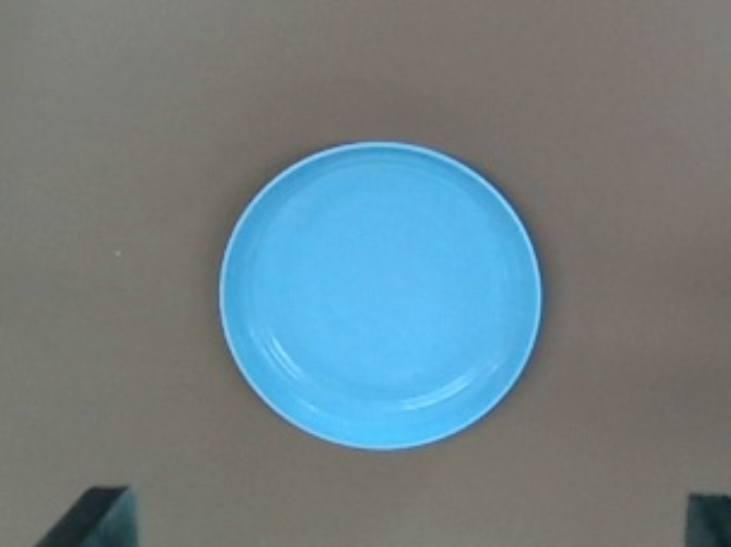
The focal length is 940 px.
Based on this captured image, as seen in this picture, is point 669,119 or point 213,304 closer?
point 669,119

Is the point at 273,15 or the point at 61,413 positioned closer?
the point at 273,15

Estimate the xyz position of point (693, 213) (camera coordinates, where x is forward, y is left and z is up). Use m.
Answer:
(0.573, -0.208, 0.038)

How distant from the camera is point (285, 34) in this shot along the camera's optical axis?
0.572 metres

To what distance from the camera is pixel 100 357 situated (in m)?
0.645

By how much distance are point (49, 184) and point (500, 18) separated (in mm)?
304

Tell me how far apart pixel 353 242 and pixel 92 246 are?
0.552 ft

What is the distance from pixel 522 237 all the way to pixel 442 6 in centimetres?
15.1

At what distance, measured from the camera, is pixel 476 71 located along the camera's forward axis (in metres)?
0.564

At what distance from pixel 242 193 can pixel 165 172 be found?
50 millimetres

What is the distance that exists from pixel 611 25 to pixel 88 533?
0.484 meters

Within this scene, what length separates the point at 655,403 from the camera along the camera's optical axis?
2.004ft

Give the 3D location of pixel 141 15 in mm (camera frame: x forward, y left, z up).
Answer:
(579, 137, 159)

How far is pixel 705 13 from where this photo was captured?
538 mm

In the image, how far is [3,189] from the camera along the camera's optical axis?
620mm

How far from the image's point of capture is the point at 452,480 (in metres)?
0.642

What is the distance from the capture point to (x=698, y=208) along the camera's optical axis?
22.50 inches

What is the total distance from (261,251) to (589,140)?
0.218 m

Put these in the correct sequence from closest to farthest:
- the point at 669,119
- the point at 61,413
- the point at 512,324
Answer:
the point at 669,119
the point at 512,324
the point at 61,413

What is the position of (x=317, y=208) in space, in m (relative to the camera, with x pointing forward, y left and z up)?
(0.595, 0.029, 0.042)

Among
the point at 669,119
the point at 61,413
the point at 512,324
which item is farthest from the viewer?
the point at 61,413

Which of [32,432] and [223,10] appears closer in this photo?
[223,10]

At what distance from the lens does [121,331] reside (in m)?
0.639
